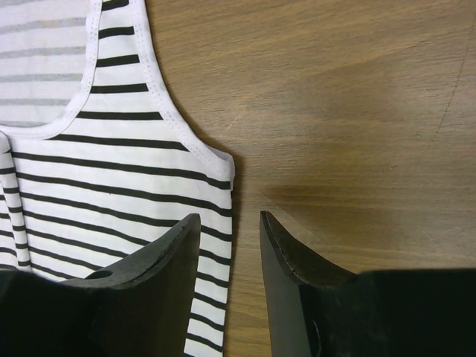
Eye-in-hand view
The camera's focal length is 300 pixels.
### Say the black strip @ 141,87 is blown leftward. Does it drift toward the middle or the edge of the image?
the edge

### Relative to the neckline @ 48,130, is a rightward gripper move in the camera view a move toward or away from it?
away from

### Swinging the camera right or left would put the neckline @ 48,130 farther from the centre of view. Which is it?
right

